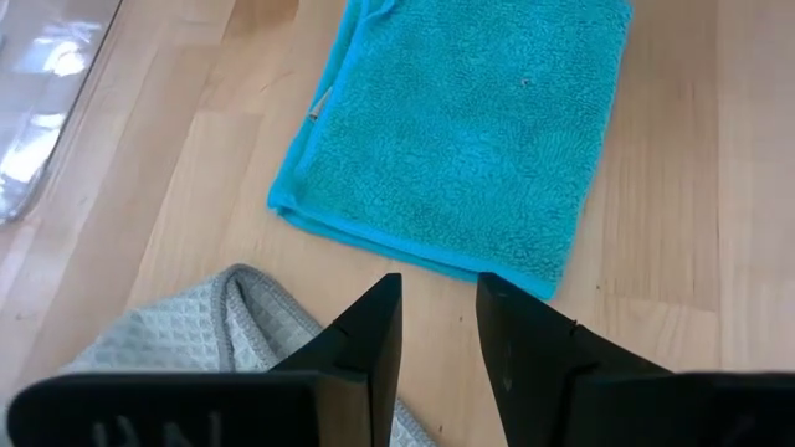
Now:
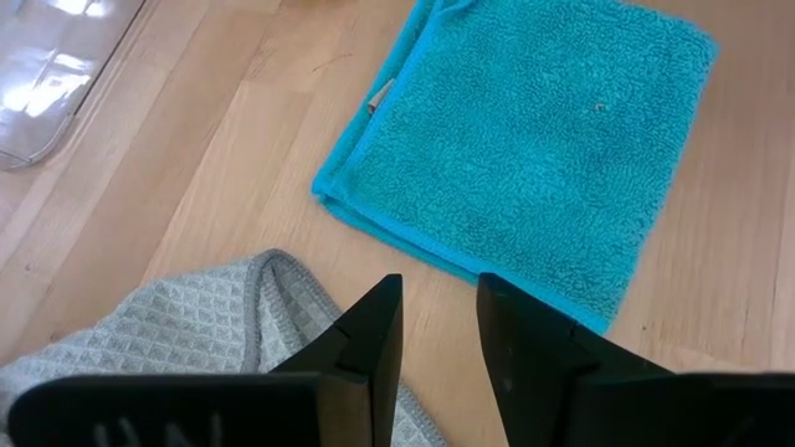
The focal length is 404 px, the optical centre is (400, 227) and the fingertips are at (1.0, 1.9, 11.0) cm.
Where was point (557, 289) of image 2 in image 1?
[499, 260]
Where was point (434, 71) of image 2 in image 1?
[367, 73]
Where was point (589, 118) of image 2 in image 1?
[517, 94]
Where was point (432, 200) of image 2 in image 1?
[378, 195]
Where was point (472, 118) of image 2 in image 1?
[408, 112]
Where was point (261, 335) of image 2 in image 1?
[232, 346]
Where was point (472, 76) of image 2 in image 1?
[404, 72]
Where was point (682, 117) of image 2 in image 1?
[603, 79]
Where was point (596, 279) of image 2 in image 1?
[536, 246]
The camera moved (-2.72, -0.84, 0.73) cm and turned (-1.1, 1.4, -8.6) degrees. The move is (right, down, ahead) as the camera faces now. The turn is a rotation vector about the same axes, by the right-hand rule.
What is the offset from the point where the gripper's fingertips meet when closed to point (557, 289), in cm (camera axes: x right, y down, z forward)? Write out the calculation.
Same point in image 1: (499, 260)
Lens distortion: small
Without the rotation = (499, 260) rotated by (1.1, -1.4, 8.6) degrees = (483, 266)
Parallax in x = 483 - 557 = -74 px
Pixels from centre = 483 - 400 = 83 px
Depth = (focal length · move right - pixels from centre · move ahead) / parallax = (404 · (-2.72) - 83 · 0.73) / (-74) = (-1098.88 - 60.59) / (-74) = -1159.47 / (-74) = 15.7 cm
Right of the camera = (x - centre x) · depth / focal length = (557 - 400) · 15.7 / 404 = 6.1 cm
Down from the camera = (y - centre y) · depth / focal length = (289 - 227) · 15.7 / 404 = 2.4 cm
From the fingertips = (right, down, depth) - fingertips = (6.1, 2.4, 15.7) - (1.0, 1.9, 11.0) = (5.1, 0.5, 4.7) cm
Between the fingers? no
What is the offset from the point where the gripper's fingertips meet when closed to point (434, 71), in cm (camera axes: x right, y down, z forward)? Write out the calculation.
Same point in image 1: (367, 73)
Lens distortion: small
Without the rotation = (367, 73) rotated by (1.1, -1.4, 8.6) degrees = (381, 60)
Parallax in x = 381 - 434 = -53 px
Pixels from centre = 381 - 400 = -19 px
Depth = (focal length · move right - pixels from centre · move ahead) / parallax = (404 · (-2.72) - (-19) · 0.73) / (-53) = (-1098.88 - (-13.87)) / (-53) = -1085.01 / (-53) = 20.5 cm
Right of the camera = (x - centre x) · depth / focal length = (434 - 400) · 20.5 / 404 = 1.7 cm
Down from the camera = (y - centre y) · depth / focal length = (71 - 227) · 20.5 / 404 = -7.9 cm
From the fingertips = (right, down, depth) - fingertips = (1.7, -7.9, 20.5) - (1.0, 1.9, 11.0) = (0.7, -9.8, 9.5) cm
Between the fingers? no
